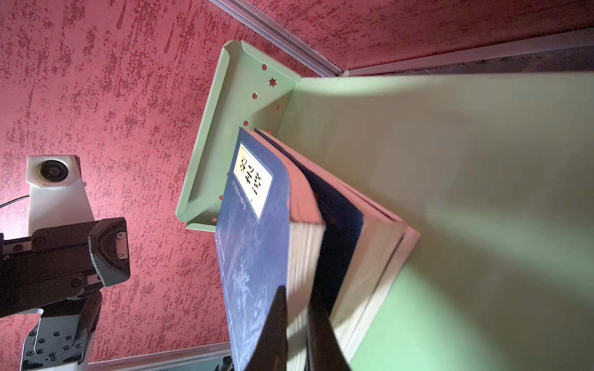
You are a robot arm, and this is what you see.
**Question:** Vertical offset of the close book at [302, 233] w.r.t. gripper axis, tool frame.
**Answer:** up by 3.6 cm

**Question:** Right or left: which way to slide the gripper toward the label at [252, 175]?
**Answer:** left

**Question:** what's the forward distance to the label at [252, 175] from the fingertips along the gripper's axis
**Answer:** approximately 8.1 cm

